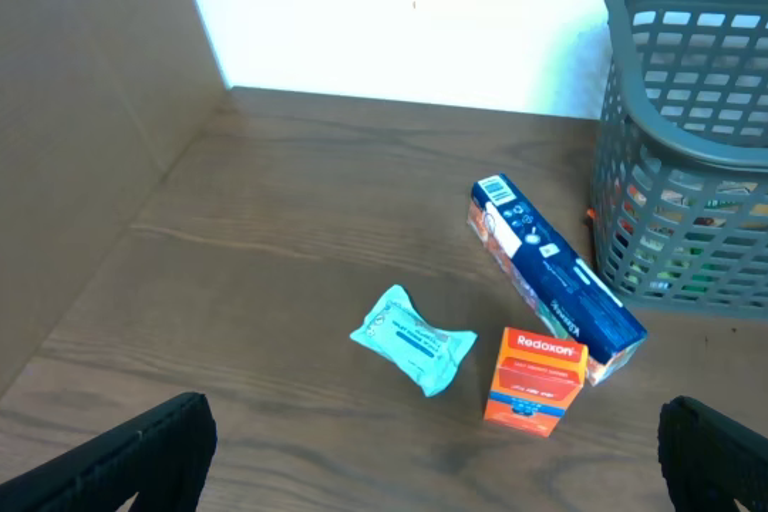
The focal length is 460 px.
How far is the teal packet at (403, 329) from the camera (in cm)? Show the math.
Physical size ≈ 11.8 cm
Edge pixels: (374, 306), (455, 369)
Size in pixels = √((455 - 374)² + (369 - 306)²) = 103 px
Depth = focal length × physical size / size in pixels = 460 × 11.8 / 103 = 52.7 cm
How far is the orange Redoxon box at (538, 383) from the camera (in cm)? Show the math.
Physical size ≈ 6.7 cm
Edge pixels: (495, 373), (578, 393)
Size in pixels = √((578 - 495)² + (393 - 373)²) = 85 px
Depth = focal length × physical size / size in pixels = 460 × 6.7 / 85 = 36.3 cm
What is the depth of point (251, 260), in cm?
60.8
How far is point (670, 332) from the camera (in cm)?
53.5
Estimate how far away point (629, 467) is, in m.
0.451
